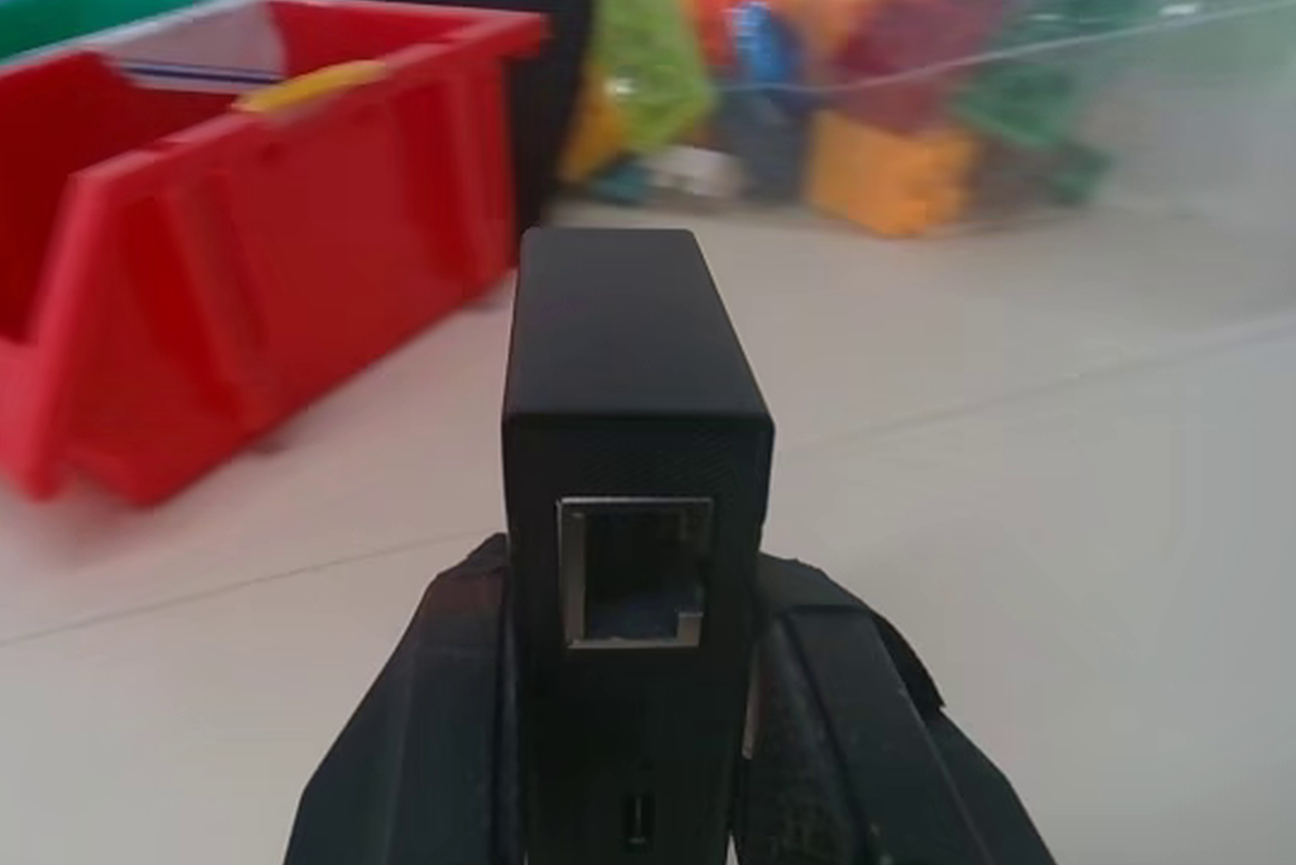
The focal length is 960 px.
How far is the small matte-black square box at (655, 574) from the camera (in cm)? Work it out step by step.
Physical span ≈ 1.8 cm
Endpoints: (514, 574), (752, 574)
Span in pixels = 752 - 514 = 238 px
Depth = focal length * physical span / span in pixels = 960 * 1.8 / 238 = 7.3 cm
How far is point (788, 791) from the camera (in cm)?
7.0
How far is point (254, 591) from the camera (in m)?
0.22
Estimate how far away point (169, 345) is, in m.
0.24
